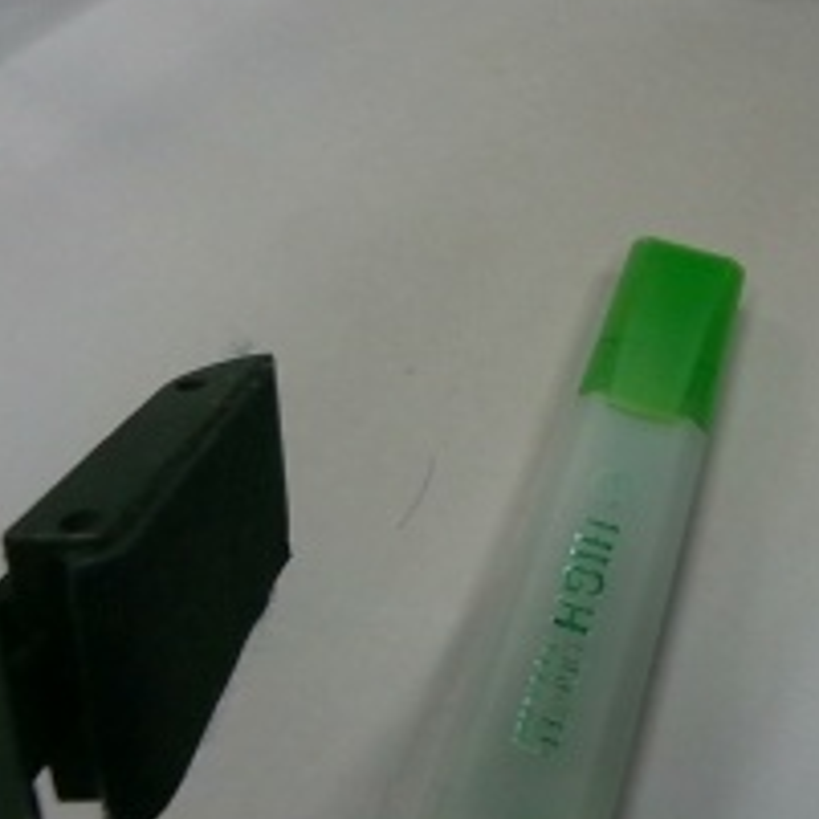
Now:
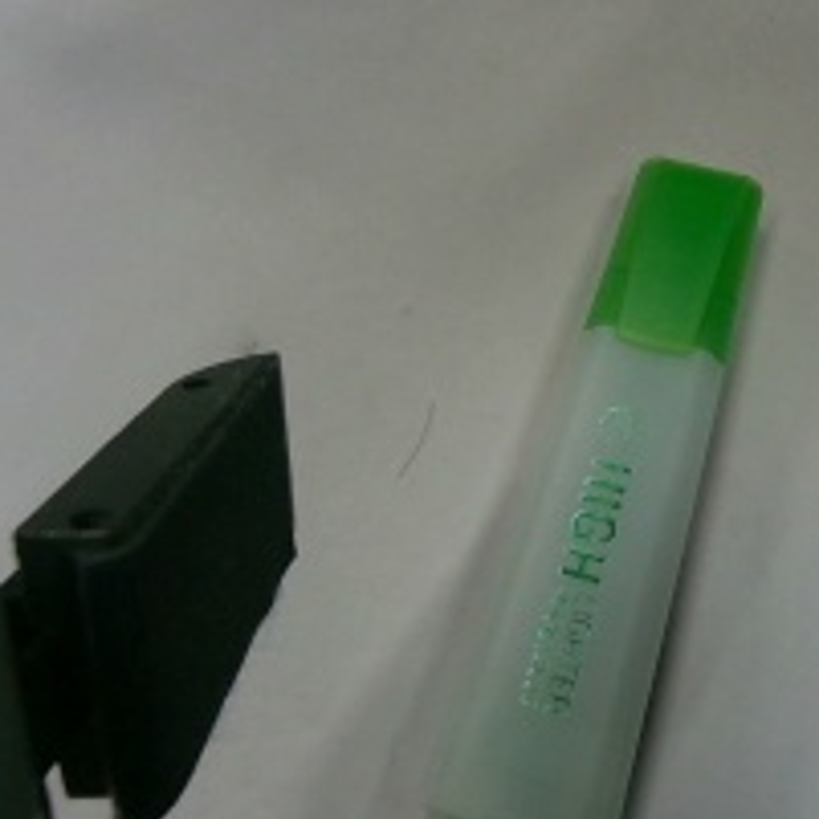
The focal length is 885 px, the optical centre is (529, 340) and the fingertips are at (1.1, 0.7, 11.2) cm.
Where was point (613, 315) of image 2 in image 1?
[604, 382]
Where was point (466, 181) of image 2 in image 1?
[468, 249]
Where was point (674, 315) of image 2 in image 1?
[661, 385]
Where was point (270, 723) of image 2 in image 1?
[270, 760]
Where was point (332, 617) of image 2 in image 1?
[331, 657]
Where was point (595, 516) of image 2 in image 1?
[585, 569]
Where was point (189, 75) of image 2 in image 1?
[206, 137]
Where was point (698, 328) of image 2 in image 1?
[683, 397]
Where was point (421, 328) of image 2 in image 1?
[423, 386]
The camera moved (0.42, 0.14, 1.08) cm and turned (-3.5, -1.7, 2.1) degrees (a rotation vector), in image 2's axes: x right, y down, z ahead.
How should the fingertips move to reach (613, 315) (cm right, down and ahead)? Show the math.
Same point in image 1: (604, 382)
Lens distortion: small
Without the rotation = (604, 382) rotated by (3.5, 1.7, -2.1) degrees = (631, 325)
Disparity in x = 631 - 613 = 18 px
Pixels from centre = 631 - 529 = 102 px
Depth = (focal length * move right - pixels from centre * move ahead) / disparity = (885 * 0.42 - 102 * 1.08) / 18 = (371.7 - 110.16) / 18 = 261.54 / 18 = 14.5 cm
Right of the camera = (x - centre x) * depth / focal length = (613 - 529) * 14.5 / 885 = 1.4 cm
Down from the camera = (y - centre y) * depth / focal length = (315 - 340) * 14.5 / 885 = -0.4 cm
From the fingertips = (right, down, depth) - fingertips = (1.4, -0.4, 14.5) - (1.1, 0.7, 11.2) = (0.3, -1.1, 3.3) cm
Between the fingers? no
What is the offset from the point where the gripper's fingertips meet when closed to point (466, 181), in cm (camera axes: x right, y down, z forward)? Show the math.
Same point in image 1: (468, 249)
Lens distortion: small
Without the rotation = (468, 249) rotated by (3.5, 1.7, -2.1) degrees = (490, 196)
Disparity in x = 490 - 466 = 24 px
Pixels from centre = 490 - 529 = -39 px
Depth = (focal length * move right - pixels from centre * move ahead) / disparity = (885 * 0.42 - (-39) * 1.08) / 24 = (371.7 - (-42.12)) / 24 = 413.82 / 24 = 17.2 cm
Right of the camera = (x - centre x) * depth / focal length = (466 - 529) * 17.2 / 885 = -1.2 cm
Down from the camera = (y - centre y) * depth / focal length = (181 - 340) * 17.2 / 885 = -3.1 cm
From the fingertips = (right, down, depth) - fingertips = (-1.2, -3.1, 17.2) - (1.1, 0.7, 11.2) = (-2.3, -3.8, 6.0) cm
Between the fingers? no
